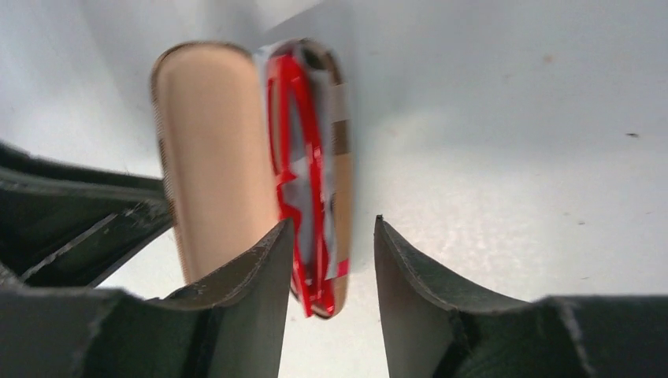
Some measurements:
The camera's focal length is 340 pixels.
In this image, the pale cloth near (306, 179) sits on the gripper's left.
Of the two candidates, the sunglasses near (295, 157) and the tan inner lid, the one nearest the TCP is the sunglasses.
